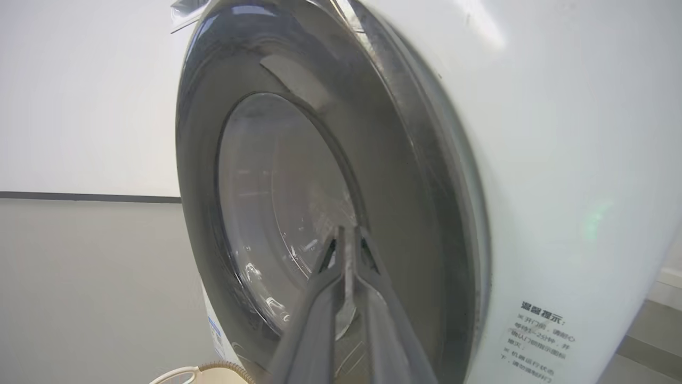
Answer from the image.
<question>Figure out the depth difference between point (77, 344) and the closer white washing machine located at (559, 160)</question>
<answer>48.0 cm</answer>
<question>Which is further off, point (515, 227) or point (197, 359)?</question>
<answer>point (197, 359)</answer>
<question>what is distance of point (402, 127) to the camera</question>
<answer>12.6 cm</answer>
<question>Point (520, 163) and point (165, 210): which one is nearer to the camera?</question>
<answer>point (520, 163)</answer>
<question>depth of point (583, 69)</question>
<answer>10.2 cm</answer>
